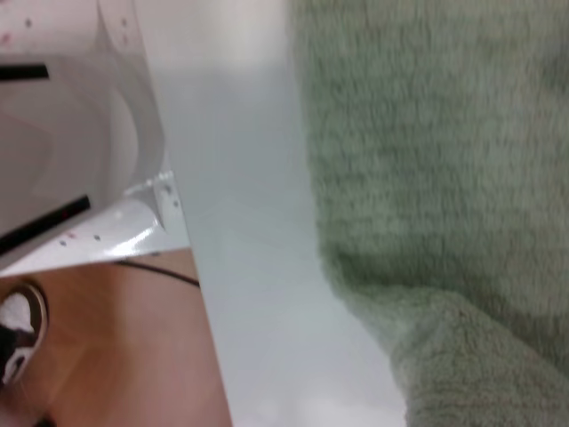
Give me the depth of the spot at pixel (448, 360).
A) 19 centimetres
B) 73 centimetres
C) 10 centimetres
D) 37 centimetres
A
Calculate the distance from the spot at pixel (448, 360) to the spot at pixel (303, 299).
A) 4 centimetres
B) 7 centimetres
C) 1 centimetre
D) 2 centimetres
B
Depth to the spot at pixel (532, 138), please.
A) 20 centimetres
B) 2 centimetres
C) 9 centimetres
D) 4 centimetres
A
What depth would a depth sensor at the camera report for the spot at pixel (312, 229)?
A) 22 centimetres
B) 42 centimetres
A
